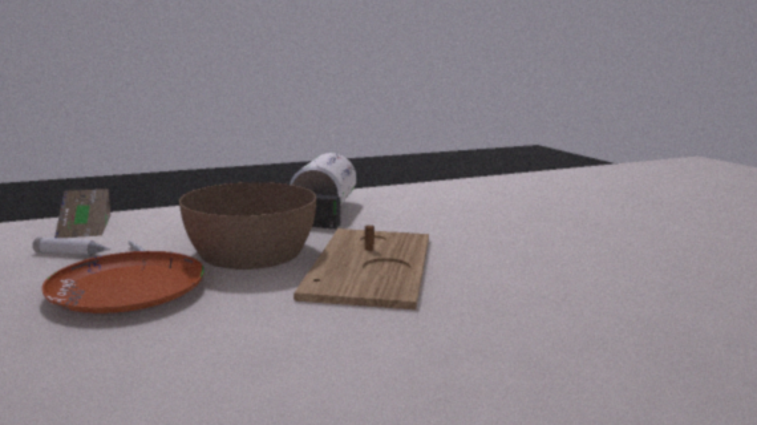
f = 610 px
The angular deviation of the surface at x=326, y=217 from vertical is 0°.
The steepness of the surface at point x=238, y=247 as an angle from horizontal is 72°.
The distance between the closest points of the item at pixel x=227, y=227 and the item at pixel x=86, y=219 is 13 centimeters.
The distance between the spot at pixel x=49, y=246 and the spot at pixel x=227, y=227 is 22 centimeters.
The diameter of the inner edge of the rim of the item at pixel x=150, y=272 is 14 centimeters.
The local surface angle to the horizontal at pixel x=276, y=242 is 73°.
